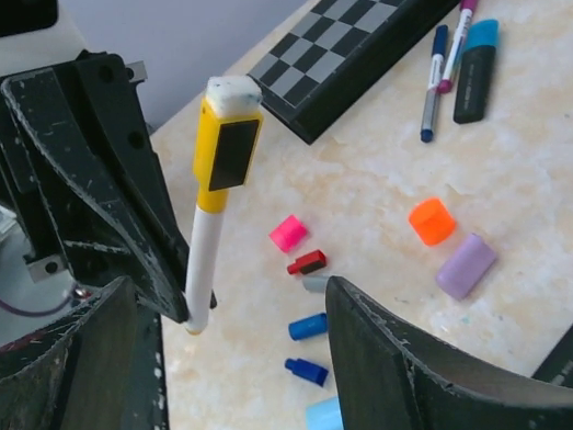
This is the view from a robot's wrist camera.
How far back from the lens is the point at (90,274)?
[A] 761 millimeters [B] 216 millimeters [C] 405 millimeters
B
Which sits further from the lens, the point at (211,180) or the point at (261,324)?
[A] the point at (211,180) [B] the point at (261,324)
B
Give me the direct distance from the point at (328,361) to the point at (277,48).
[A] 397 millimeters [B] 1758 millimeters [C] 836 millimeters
A
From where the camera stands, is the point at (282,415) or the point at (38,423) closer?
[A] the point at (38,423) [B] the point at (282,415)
A
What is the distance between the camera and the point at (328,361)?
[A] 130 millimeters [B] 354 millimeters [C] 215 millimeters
B
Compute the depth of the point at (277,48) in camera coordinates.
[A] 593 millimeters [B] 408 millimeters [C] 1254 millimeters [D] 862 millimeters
A
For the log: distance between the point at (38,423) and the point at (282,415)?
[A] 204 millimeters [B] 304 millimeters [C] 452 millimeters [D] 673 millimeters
B
